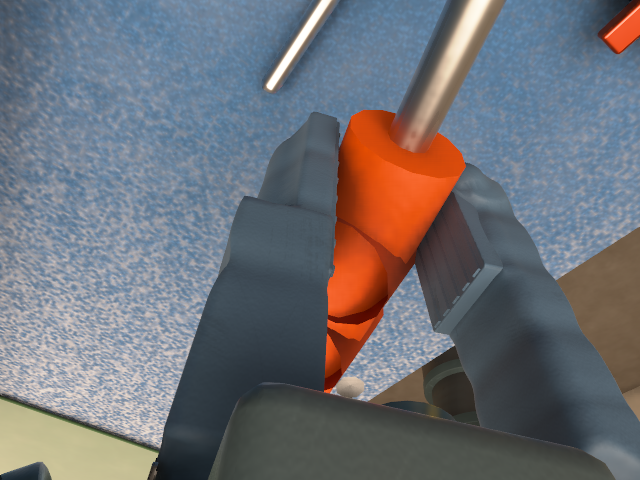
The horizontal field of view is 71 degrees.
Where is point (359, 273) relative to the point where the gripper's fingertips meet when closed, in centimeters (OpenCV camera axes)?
(0.9, 3.5, -1.7)

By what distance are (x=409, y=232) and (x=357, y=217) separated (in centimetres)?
1.5

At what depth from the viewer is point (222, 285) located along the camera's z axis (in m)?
0.073

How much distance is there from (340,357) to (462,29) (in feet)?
0.334

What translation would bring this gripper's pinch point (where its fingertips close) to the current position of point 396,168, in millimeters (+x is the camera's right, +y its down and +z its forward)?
(16, 8, -38)

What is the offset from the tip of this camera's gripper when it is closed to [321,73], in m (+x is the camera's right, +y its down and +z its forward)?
(-0.002, -0.067, 0.100)

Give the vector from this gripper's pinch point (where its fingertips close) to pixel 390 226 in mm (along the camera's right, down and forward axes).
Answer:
(17, 22, -28)

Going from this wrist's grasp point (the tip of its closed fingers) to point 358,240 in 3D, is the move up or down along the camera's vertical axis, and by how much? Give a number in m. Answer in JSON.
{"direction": "down", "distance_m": 0.026}

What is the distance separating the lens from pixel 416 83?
11.0 centimetres

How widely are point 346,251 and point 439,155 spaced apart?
0.121 ft

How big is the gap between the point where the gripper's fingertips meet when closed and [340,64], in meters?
0.119

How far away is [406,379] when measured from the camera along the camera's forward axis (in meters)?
1.657

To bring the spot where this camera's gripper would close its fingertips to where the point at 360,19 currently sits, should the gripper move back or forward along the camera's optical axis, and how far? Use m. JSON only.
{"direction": "forward", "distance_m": 0.081}

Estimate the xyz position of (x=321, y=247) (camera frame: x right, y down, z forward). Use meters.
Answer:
(0.000, 0.001, 0.087)

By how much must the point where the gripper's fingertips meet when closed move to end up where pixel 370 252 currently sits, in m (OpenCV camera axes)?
(0.012, 0.029, -0.022)

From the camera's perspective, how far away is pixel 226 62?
248 mm

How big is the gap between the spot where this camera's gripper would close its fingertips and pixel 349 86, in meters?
0.121

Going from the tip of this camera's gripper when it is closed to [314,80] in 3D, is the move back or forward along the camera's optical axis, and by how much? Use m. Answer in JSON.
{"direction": "forward", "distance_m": 0.103}

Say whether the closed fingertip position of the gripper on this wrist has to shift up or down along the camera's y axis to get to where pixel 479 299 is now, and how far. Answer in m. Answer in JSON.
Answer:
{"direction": "down", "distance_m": 0.041}

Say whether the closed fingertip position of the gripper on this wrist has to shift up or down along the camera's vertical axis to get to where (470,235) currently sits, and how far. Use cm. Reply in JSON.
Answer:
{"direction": "down", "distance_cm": 2.4}
